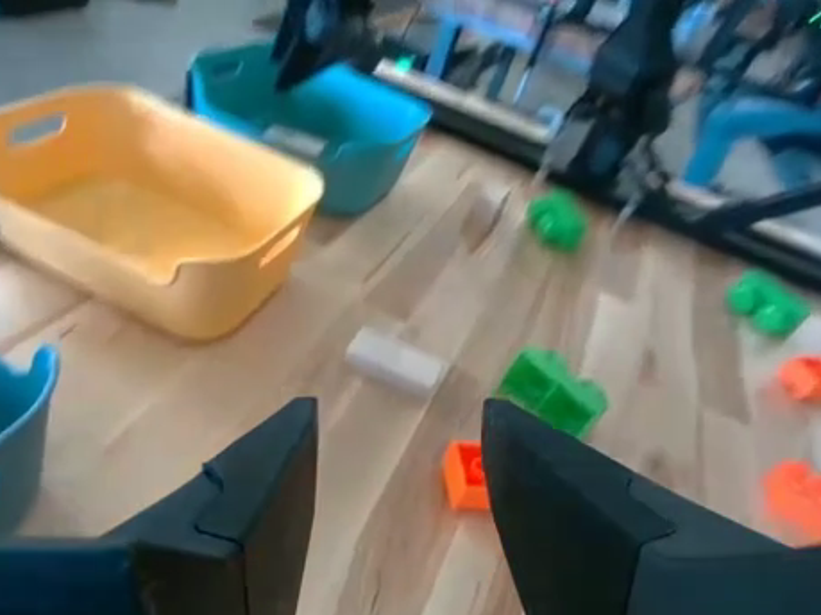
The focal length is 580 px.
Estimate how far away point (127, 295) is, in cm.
34.6
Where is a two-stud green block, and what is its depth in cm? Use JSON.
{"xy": [759, 301], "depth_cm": 55.1}
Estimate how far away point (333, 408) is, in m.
0.351
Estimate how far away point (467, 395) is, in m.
0.387
